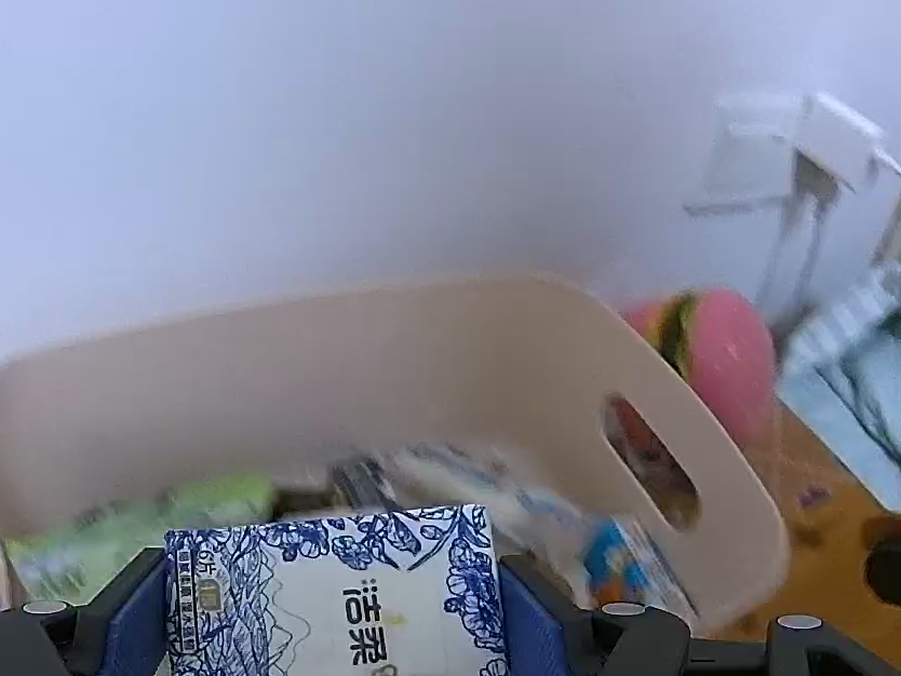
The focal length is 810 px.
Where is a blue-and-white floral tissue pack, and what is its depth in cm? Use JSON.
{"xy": [318, 638], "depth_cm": 12.8}
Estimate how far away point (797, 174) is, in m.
0.557
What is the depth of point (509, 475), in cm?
43.9
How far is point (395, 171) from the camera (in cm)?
40.7
